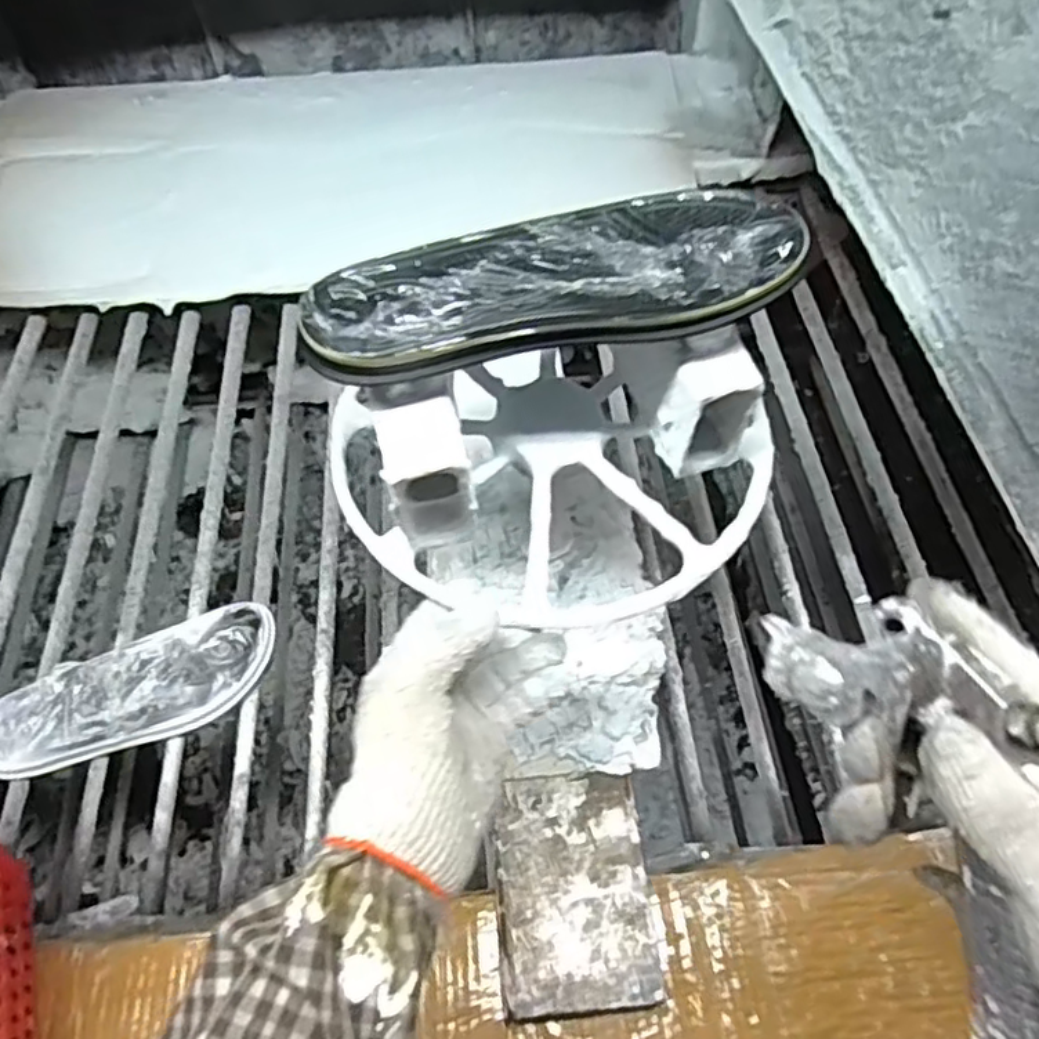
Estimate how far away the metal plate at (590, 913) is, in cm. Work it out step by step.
Endpoints: (582, 773), (582, 1015)
Actual span ≈ 17.8 cm
Span in the image = 1015 - 773 = 242 px
Focal length ≈ 810 px
Distance from the camera = focal length × actual span / span in the image = 810 × 17.8 / 242 = 59.6 cm
